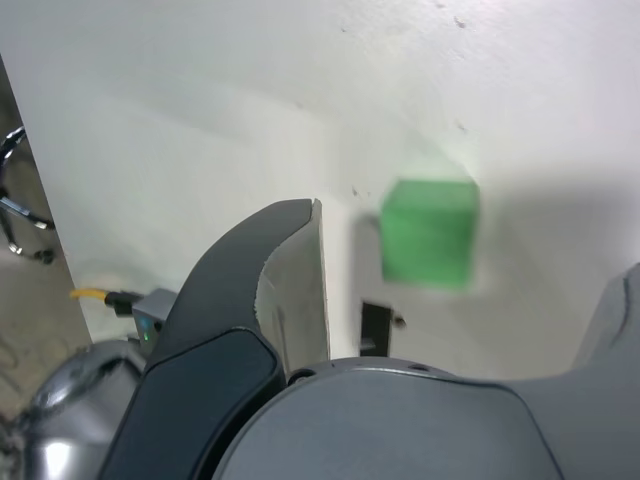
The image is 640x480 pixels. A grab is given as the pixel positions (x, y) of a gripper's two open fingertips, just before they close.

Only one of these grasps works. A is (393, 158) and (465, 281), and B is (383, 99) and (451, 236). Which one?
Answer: A

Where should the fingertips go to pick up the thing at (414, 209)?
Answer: [[372, 217], [499, 229]]

